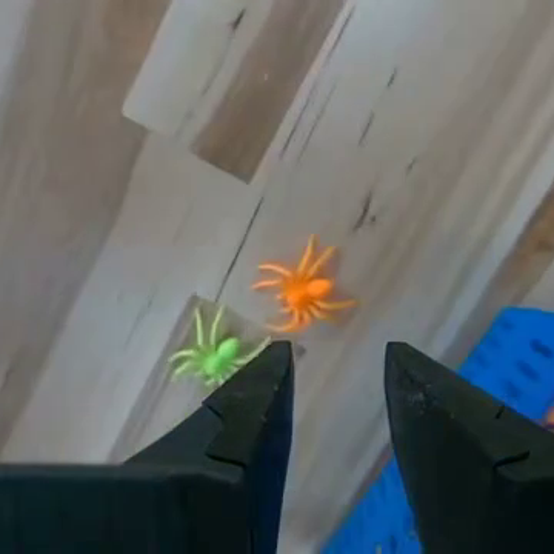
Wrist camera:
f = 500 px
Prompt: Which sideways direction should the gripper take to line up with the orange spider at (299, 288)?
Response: left

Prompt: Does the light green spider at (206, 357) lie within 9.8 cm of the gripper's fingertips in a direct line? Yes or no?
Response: yes

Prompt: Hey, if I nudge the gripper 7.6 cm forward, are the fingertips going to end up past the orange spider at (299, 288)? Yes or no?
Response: yes

